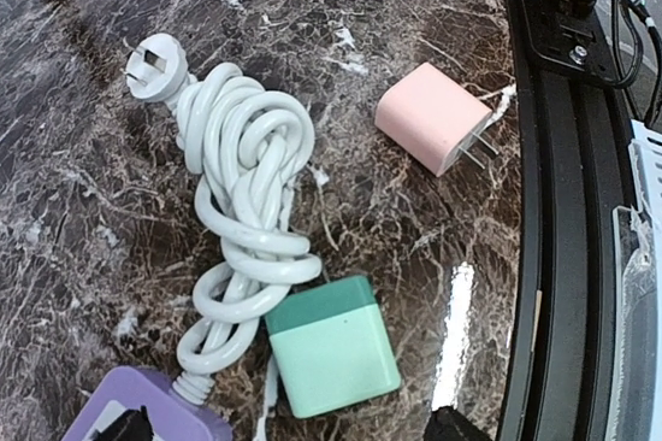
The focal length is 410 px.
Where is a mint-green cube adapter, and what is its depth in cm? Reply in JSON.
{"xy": [334, 345], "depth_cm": 13.8}
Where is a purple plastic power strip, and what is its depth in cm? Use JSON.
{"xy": [155, 399], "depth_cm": 13.0}
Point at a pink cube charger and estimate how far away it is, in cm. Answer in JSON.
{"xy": [429, 117], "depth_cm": 17.6}
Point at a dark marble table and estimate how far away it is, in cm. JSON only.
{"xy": [29, 225], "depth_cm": 20.0}
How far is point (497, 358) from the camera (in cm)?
15.4
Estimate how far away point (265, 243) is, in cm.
14.2
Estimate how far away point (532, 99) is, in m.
0.210
